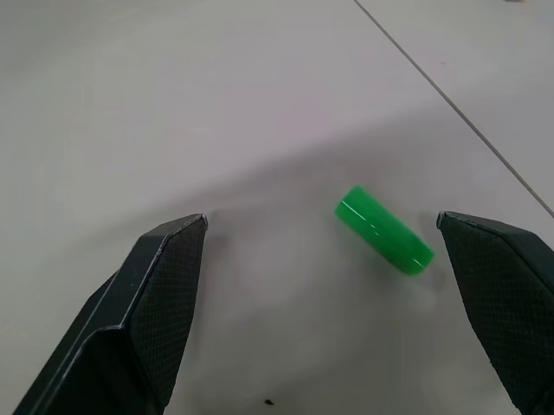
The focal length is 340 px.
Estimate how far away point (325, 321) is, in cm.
10.2
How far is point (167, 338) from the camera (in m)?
0.070
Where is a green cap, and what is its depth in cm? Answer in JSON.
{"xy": [391, 238], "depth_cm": 11.0}
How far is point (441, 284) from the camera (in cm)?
10.9
